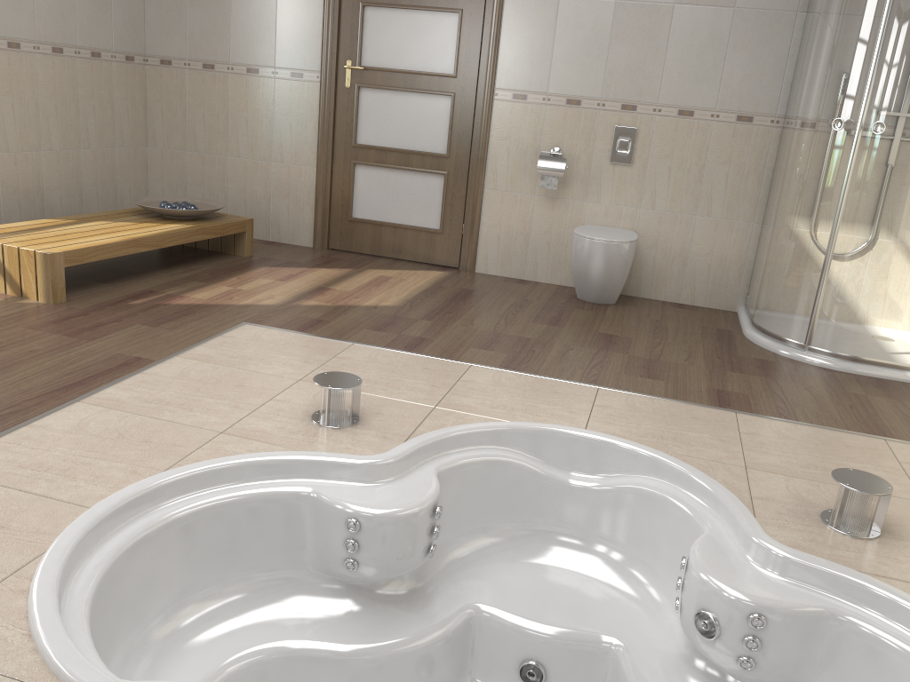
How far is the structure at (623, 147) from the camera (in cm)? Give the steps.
Endpoints: (626, 126), (621, 164)
Real size ~ 21.0 cm
Size in the image = sqrt((626 - 621)**2 + (164 - 126)**2) = 38 px
Focal length ~ 790 px
Distance from the camera = focal length * real size / size in the image = 790 * 21.0 / 38 = 436.6 cm
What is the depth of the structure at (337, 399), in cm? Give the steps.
Endpoints: (337, 371), (337, 428)
Real size ~ 17.6 cm
Size in the image = 428 - 371 = 57 px
Distance from the camera = focal length * real size / size in the image = 790 * 17.6 / 57 = 243.9 cm
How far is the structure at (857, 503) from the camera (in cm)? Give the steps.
Endpoints: (866, 471), (849, 535)
Real size ~ 17.7 cm
Size in the image = sqrt((866 - 849)**2 + (535 - 471)**2) = 66 px
Distance from the camera = focal length * real size / size in the image = 790 * 17.7 / 66 = 211.9 cm
